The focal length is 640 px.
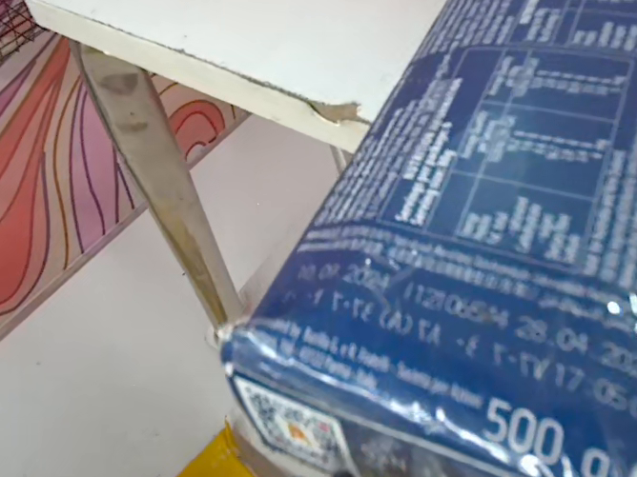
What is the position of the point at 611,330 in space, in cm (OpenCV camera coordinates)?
(4.1, 1.2, 9.4)

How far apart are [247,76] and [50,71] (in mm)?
481

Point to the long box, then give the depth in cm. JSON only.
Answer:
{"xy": [550, 189], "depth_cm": 10.7}

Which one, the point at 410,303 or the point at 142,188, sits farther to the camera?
the point at 142,188

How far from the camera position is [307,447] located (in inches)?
4.51

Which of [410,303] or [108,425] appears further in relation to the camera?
[108,425]

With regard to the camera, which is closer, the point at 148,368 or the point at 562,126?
the point at 562,126

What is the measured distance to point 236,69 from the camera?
0.698 feet

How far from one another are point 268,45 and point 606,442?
166 mm

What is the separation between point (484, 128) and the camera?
0.387 ft

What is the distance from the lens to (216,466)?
0.486m

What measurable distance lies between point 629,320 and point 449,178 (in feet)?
0.115

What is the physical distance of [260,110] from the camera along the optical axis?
21.8cm

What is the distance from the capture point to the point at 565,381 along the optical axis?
9.1cm

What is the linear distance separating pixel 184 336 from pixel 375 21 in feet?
1.388

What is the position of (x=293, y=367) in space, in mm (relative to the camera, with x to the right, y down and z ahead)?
(-4, 18, 103)

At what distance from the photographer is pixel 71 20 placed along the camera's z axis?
0.873ft

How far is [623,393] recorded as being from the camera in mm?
90
